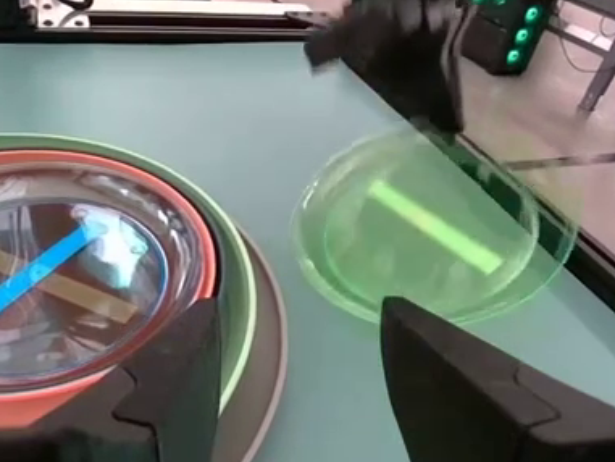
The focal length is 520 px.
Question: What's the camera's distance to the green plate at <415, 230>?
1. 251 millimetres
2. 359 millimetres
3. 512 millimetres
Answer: 2. 359 millimetres

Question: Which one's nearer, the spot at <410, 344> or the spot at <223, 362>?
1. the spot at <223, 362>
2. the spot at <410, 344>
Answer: 2. the spot at <410, 344>

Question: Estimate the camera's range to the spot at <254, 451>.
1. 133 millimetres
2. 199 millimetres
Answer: 2. 199 millimetres

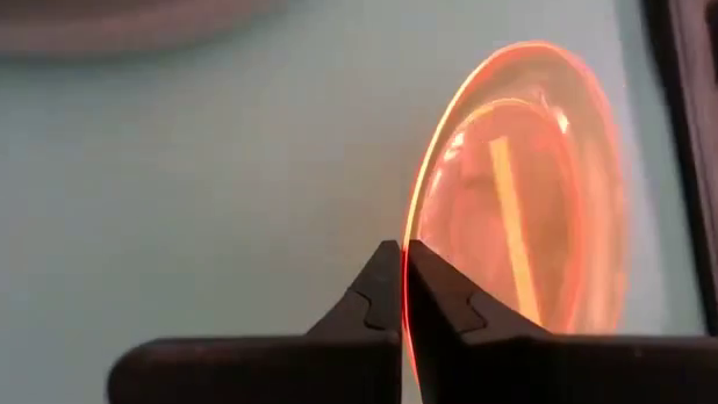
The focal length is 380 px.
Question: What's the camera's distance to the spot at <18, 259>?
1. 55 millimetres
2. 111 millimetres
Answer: 2. 111 millimetres

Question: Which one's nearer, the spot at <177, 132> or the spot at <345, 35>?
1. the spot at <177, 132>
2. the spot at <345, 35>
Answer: 1. the spot at <177, 132>

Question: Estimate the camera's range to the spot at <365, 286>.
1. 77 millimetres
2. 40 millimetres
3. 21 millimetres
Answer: 1. 77 millimetres

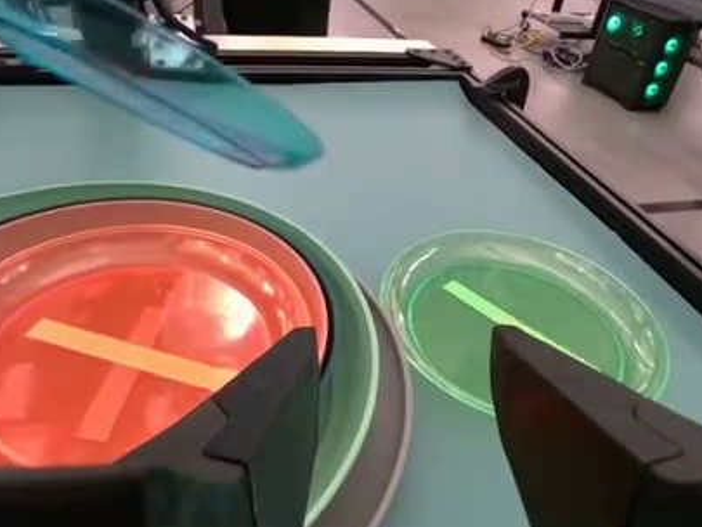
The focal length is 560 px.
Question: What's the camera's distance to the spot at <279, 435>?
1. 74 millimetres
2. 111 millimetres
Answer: 1. 74 millimetres

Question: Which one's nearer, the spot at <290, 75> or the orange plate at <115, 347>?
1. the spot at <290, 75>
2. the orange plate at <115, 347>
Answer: 2. the orange plate at <115, 347>

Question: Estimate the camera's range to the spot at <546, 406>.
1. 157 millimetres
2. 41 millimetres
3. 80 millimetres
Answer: 3. 80 millimetres

